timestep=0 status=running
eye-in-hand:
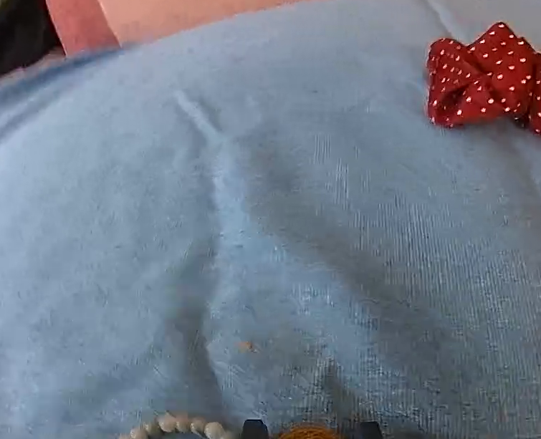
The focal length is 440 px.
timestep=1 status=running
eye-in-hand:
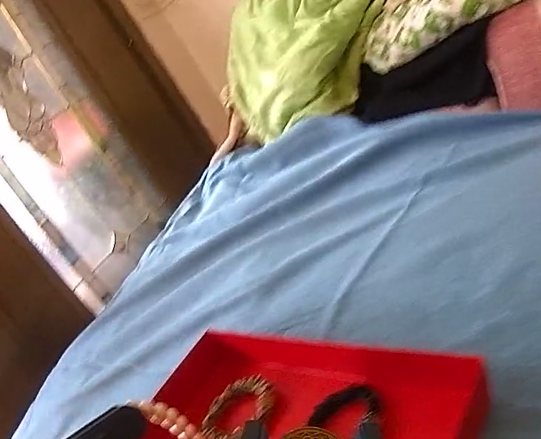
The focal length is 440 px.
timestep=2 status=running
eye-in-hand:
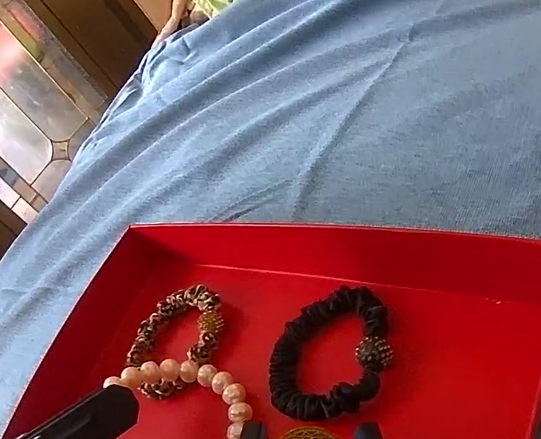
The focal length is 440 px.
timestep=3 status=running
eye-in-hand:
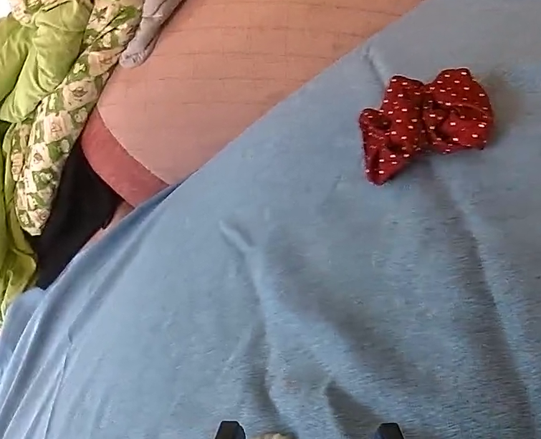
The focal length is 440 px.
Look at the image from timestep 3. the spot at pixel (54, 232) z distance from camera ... 723 mm
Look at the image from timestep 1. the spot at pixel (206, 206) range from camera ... 781 mm
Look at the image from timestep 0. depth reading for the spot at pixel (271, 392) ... 131 mm
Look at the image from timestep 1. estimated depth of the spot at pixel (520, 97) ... 541 mm
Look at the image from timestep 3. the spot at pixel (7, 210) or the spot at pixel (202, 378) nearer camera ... the spot at pixel (202, 378)
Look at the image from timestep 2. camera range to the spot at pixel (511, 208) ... 181 mm
